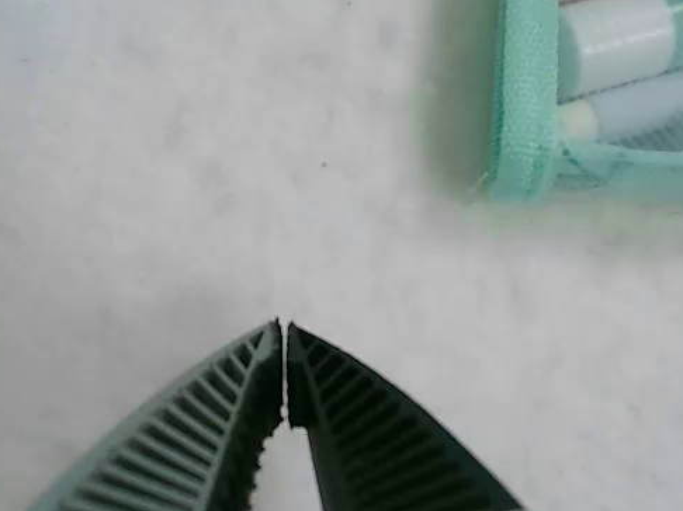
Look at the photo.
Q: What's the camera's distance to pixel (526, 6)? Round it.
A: Roughly 0.16 meters from the viewpoint.
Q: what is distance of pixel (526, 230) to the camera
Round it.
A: Roughly 0.16 meters.
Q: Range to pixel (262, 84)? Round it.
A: Roughly 0.17 meters from the viewpoint.
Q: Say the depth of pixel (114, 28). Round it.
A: The depth is 0.17 meters.
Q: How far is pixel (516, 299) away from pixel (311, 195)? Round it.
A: It's about 0.06 meters.
